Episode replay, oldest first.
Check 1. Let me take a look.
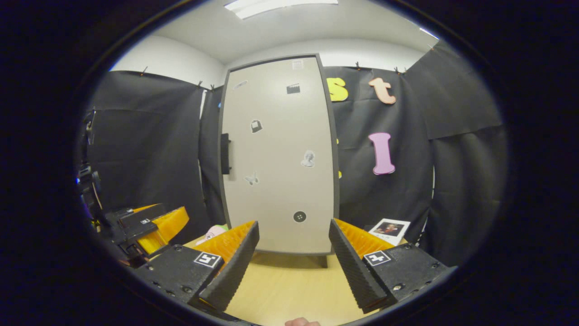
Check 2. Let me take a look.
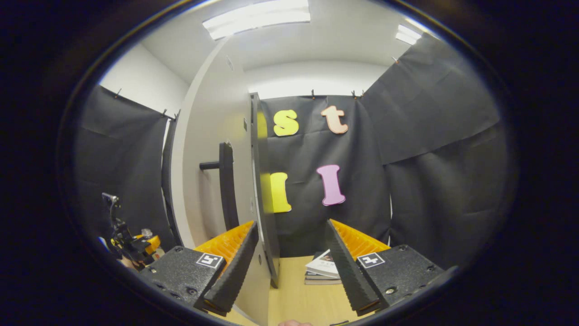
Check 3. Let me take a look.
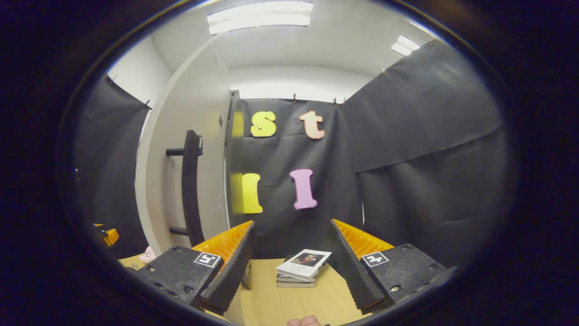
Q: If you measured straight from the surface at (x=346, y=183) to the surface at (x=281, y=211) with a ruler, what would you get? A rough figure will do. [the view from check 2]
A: 0.45 metres
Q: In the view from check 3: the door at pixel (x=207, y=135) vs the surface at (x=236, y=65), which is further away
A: the surface at (x=236, y=65)
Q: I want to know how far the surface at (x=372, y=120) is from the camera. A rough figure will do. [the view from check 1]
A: 0.81 metres
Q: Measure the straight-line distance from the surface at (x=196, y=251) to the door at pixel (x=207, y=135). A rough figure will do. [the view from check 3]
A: 0.29 metres
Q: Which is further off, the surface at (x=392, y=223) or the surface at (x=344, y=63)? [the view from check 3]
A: the surface at (x=344, y=63)
